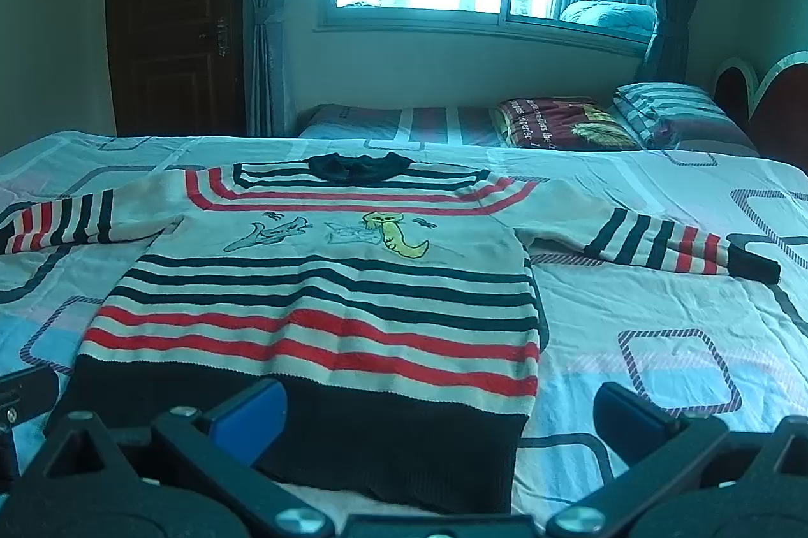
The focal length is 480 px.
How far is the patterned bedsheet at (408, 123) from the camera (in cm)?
203.7
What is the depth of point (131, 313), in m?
0.40
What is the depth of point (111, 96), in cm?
195.1
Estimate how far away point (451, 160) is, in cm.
77.7
